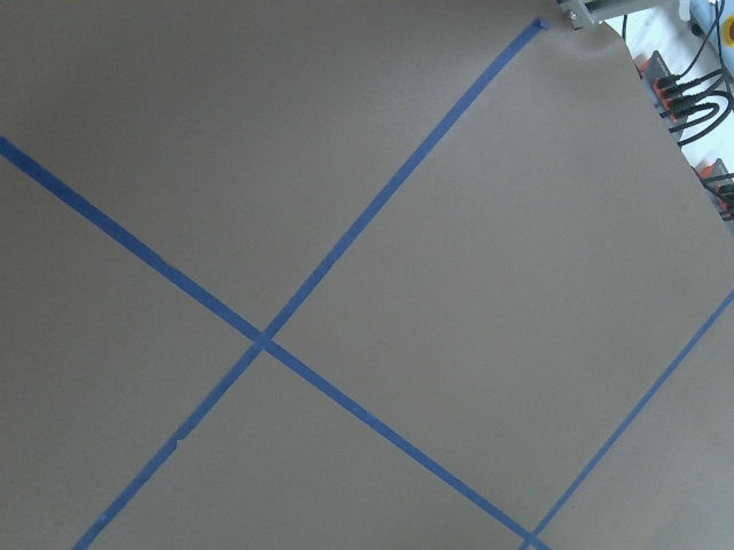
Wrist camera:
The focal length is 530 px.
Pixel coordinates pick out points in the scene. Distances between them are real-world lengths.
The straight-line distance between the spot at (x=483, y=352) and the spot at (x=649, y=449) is 28.2 centimeters.
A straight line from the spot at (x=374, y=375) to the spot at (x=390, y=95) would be 23.4 centimeters long.
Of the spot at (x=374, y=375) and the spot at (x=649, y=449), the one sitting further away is the spot at (x=649, y=449).
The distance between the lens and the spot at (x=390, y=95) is 41.5 centimeters.
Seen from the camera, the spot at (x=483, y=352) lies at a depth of 50.5 centimeters.
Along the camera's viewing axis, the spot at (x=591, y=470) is 59.6 centimeters out.
